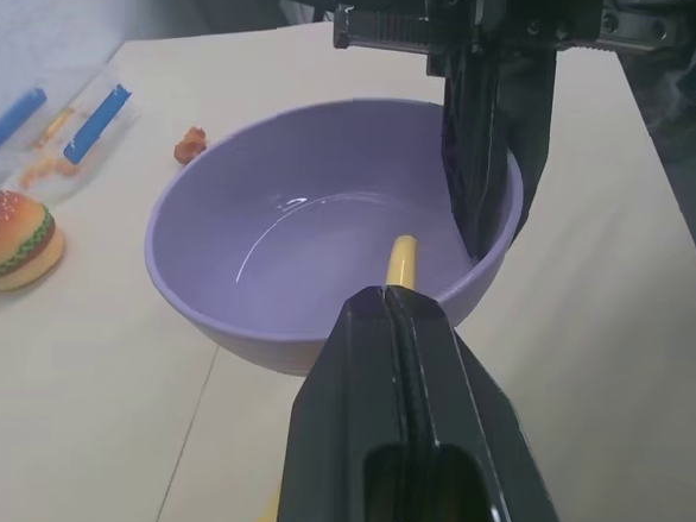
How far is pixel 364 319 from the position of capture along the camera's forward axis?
0.073 m

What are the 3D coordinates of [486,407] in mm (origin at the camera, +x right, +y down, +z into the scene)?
(18, 19, 61)

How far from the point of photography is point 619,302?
32.6cm

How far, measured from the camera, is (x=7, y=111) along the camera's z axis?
2.013ft

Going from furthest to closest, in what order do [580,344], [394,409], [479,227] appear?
[580,344], [479,227], [394,409]

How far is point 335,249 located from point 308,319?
0.117ft

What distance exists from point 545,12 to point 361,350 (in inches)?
4.60

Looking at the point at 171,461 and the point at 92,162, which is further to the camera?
the point at 92,162

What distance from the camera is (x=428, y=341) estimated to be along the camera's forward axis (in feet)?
0.225

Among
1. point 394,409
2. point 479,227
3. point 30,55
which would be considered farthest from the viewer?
point 30,55

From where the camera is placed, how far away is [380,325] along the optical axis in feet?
0.238

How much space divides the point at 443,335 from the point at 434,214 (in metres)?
0.127

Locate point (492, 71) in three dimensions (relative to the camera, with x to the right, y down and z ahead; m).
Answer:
(0.044, -0.057, 0.142)

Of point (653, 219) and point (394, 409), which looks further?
point (653, 219)

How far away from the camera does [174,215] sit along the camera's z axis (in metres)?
0.177

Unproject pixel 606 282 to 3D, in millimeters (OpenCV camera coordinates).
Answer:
(189, 16, 338)

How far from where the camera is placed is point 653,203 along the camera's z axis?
0.383m

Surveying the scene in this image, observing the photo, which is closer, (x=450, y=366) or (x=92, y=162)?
(x=450, y=366)

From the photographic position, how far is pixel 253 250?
0.202m

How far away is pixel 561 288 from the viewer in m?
0.339

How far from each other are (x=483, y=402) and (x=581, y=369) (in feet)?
0.897

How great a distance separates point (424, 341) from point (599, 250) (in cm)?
34.4

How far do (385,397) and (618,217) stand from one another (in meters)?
0.387
